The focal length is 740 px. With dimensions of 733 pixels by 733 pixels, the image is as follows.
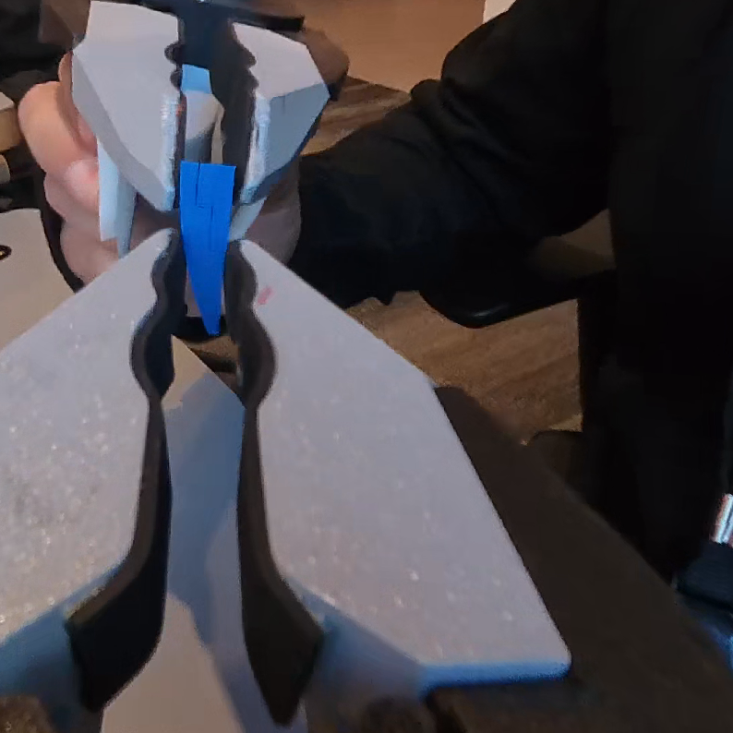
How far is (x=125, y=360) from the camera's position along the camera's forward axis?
95 mm

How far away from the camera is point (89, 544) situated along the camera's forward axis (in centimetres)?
7.1

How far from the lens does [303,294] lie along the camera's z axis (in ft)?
0.371

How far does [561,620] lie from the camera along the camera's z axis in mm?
75

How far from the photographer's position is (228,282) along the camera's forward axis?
0.124m

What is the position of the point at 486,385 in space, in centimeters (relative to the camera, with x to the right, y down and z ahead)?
(21.6, 2.8, 160.1)

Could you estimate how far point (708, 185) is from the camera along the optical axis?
10.94 inches

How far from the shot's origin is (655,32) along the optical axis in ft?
0.963

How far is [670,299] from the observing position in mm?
302

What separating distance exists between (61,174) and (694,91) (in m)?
0.217

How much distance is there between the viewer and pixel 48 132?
20.9 cm

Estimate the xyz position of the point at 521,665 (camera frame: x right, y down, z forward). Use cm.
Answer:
(1.2, 2.5, 7.0)

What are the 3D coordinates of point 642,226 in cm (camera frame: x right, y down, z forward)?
(9.9, -5.6, 30.9)
